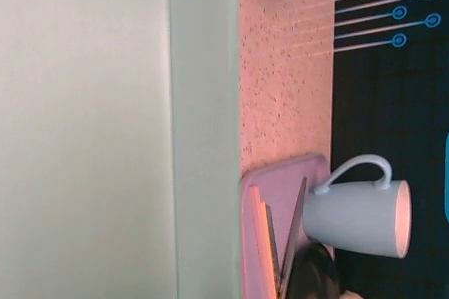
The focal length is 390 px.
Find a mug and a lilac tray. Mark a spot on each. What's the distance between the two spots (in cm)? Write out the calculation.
Mug: pixel (363, 218), depth ≈ 40.6 cm
Lilac tray: pixel (279, 179), depth ≈ 39.9 cm
Offset across the image ≈ 9.7 cm
Depth offset = 40.6 - 39.9 = 0.7 cm
Straight-line distance = √(offset across the image² + depth offset²) = √(9.7² + 0.7²) = 9.7 cm
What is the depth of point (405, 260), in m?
0.490
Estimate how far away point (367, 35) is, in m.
0.528
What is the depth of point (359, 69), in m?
0.531
